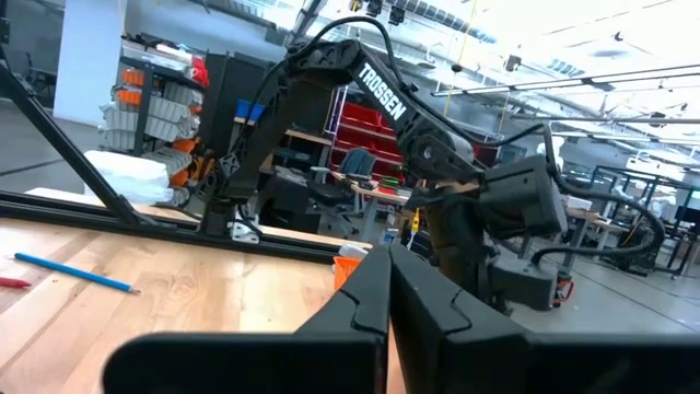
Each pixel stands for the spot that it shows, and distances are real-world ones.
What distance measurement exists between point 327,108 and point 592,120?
385.1cm

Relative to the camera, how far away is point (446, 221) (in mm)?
367

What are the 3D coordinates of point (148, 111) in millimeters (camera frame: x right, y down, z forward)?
(-1367, -590, 2359)

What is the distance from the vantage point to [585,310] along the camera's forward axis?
136.26 inches

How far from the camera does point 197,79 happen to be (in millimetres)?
2845

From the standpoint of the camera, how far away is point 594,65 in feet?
15.272

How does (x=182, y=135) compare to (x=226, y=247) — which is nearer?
(x=226, y=247)

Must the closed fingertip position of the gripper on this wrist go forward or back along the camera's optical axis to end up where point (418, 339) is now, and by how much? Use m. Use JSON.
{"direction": "back", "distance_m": 0.036}

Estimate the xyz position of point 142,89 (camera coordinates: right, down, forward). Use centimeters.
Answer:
(-137.3, -72.1, 230.5)

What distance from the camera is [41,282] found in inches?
16.43

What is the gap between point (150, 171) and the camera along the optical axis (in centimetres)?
209.4

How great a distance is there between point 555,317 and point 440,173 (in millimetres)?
3373

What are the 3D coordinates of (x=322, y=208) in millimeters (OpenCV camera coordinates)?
(-304, 95, 3610)

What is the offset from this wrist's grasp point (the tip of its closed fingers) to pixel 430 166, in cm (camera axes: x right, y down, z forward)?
(7.1, -5.2, 26.2)

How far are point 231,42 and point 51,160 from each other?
2503 mm

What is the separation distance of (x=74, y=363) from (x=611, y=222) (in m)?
6.235

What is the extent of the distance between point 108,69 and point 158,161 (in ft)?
8.742

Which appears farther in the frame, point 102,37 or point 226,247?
point 102,37

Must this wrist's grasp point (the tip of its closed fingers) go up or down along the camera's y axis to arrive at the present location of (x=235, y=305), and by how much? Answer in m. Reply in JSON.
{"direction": "down", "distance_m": 0.127}

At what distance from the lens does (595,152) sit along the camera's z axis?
5324 mm

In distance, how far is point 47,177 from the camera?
9.915 feet

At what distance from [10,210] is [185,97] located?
2348 millimetres

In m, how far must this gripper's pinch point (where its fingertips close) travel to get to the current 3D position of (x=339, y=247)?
0.660

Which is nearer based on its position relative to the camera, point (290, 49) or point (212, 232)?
point (290, 49)

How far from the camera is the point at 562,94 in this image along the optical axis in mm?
5050

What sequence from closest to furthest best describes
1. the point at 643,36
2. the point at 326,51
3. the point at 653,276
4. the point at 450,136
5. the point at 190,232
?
the point at 450,136, the point at 326,51, the point at 190,232, the point at 643,36, the point at 653,276

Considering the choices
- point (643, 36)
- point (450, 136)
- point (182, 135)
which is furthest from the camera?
point (643, 36)
